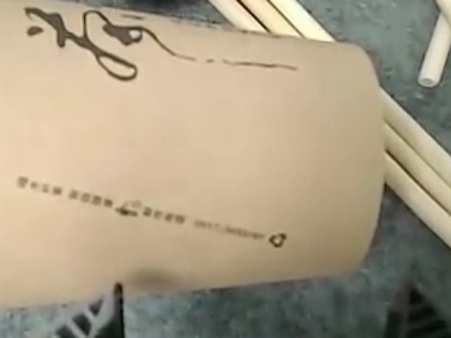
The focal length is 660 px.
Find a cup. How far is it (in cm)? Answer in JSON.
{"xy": [93, 149], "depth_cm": 12.0}
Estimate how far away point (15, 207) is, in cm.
11.9
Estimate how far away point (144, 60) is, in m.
0.125
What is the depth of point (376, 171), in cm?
13.2
